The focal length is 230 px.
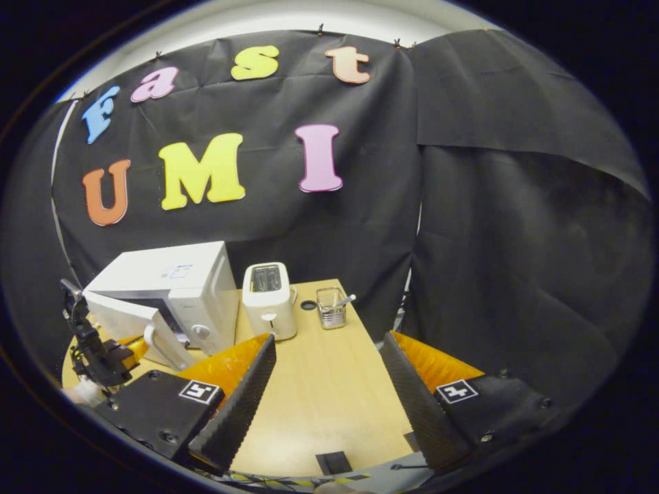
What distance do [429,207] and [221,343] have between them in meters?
0.947

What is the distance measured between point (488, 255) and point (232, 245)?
961 millimetres

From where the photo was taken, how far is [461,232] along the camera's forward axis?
0.734 metres

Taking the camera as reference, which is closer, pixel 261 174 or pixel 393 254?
pixel 261 174

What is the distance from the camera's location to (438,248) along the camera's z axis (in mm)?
875

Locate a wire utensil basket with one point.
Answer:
(329, 307)

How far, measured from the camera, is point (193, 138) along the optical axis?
0.643 metres

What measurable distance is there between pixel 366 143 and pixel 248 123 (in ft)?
1.586

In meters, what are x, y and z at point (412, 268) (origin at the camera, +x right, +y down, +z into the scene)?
(0.432, 0.125, 1.091)

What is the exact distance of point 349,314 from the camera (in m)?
0.653

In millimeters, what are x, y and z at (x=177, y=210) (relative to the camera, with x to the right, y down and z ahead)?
(-602, -172, 718)

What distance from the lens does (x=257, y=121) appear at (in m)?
0.687

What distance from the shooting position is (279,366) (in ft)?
1.476

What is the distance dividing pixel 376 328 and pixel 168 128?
157.8cm

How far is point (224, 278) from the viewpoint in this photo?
579 millimetres

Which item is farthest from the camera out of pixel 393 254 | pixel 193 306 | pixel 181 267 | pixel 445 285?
pixel 393 254

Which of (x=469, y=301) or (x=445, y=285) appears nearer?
(x=469, y=301)

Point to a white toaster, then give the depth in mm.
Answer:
[268, 299], 498 mm

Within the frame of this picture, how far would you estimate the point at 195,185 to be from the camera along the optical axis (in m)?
0.715

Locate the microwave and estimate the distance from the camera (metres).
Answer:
(168, 285), 0.374 metres
